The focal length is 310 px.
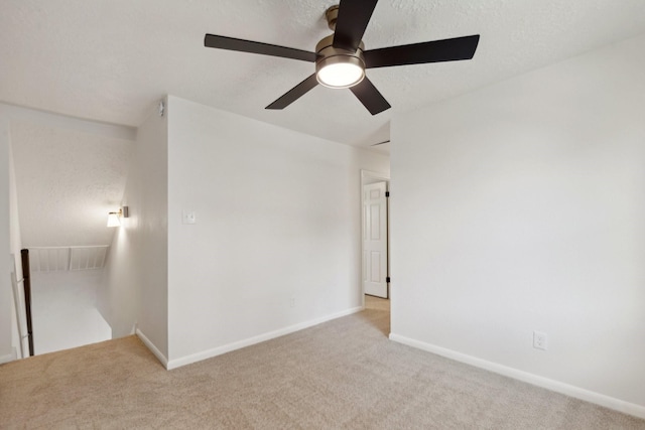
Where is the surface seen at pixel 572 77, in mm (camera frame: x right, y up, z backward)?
(1724, 950, -2146)

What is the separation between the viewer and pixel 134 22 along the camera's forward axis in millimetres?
1701

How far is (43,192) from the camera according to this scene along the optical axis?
12.0ft

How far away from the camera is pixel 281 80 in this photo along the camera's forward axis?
236 centimetres

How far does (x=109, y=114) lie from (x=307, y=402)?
310 cm

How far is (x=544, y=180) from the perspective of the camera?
7.44ft

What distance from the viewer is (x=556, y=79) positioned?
2211 mm

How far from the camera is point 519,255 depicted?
7.81 ft

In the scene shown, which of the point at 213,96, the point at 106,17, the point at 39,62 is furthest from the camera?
the point at 213,96

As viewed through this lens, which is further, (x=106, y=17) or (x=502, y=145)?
(x=502, y=145)

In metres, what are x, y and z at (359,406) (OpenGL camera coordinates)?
(0.24, -1.26, -2.06)

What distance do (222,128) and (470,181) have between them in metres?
2.30

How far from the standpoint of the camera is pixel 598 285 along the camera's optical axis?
205 cm

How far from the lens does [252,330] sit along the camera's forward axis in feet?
10.3

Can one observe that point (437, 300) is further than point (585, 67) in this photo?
Yes

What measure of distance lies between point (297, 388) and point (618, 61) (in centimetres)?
306

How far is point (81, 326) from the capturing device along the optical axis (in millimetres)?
5656

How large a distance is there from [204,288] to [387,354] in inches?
69.9

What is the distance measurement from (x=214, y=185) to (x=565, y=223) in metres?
2.83

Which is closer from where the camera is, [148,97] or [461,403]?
[461,403]

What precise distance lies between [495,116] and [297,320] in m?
2.80

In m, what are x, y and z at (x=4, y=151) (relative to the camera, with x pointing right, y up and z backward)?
(-2.81, 0.56, -2.76)

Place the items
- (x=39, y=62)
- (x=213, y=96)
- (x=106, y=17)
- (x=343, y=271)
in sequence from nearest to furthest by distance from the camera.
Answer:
1. (x=106, y=17)
2. (x=39, y=62)
3. (x=213, y=96)
4. (x=343, y=271)
